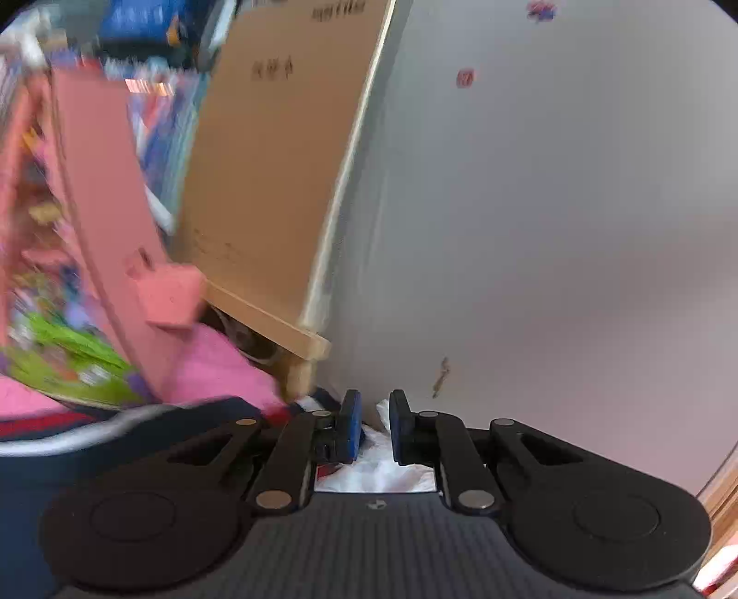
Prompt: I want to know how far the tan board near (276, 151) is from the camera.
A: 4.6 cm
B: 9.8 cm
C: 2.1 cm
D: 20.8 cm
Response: D

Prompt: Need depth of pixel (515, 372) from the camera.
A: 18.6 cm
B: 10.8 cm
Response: A

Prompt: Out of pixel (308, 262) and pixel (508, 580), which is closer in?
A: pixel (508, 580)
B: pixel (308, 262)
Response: A

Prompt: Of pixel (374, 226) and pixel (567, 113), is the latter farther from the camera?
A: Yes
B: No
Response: B

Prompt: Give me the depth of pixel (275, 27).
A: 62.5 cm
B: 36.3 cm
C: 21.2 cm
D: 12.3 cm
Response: C

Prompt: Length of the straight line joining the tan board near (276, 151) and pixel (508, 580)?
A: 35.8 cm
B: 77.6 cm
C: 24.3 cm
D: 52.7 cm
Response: C

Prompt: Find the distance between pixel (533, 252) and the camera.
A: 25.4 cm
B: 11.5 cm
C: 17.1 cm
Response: C

